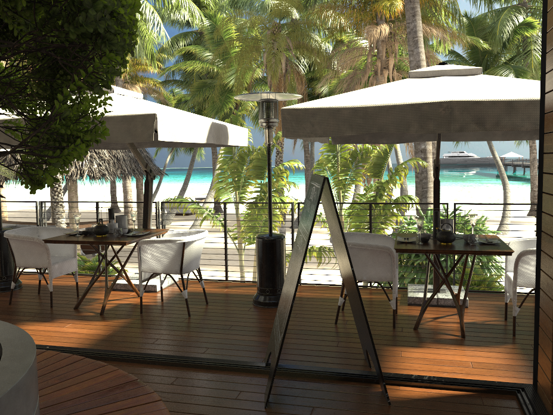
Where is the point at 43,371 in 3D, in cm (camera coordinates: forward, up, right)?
(250, -77, -109)

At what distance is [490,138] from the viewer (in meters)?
5.74

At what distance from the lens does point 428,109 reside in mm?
3597

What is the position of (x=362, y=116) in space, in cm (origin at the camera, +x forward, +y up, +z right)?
(371, 64, 61)

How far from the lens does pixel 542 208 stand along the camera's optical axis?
3.19 meters

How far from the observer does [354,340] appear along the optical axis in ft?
14.4

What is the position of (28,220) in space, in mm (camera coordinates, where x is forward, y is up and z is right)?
(33572, -792, -15680)

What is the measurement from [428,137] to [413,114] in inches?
94.1

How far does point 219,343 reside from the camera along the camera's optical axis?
14.3 ft

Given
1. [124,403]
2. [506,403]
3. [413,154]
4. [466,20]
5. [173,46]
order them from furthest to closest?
[173,46]
[466,20]
[413,154]
[506,403]
[124,403]

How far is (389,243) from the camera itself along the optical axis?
5085mm

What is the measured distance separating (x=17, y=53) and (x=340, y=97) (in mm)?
2828

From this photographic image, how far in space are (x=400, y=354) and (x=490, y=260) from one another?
6854 mm

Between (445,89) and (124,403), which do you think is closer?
(124,403)

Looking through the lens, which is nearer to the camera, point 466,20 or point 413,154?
point 413,154

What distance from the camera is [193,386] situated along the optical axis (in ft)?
11.6

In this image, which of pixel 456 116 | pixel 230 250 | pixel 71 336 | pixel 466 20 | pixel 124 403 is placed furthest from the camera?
pixel 466 20

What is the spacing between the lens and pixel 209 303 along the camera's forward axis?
219 inches

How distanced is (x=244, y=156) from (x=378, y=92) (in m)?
7.79

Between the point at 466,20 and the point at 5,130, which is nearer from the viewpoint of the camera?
the point at 5,130

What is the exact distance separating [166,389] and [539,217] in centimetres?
262

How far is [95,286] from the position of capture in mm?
6433

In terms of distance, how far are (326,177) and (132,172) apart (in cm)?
1600
